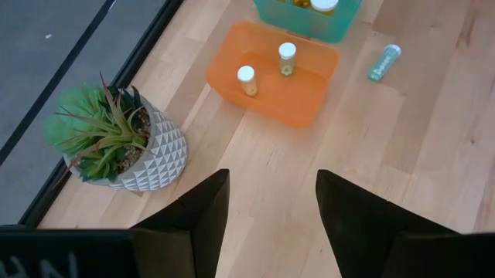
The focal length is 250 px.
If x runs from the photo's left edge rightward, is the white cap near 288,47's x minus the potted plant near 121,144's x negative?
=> No.
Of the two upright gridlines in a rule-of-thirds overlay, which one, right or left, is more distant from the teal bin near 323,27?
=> Left.
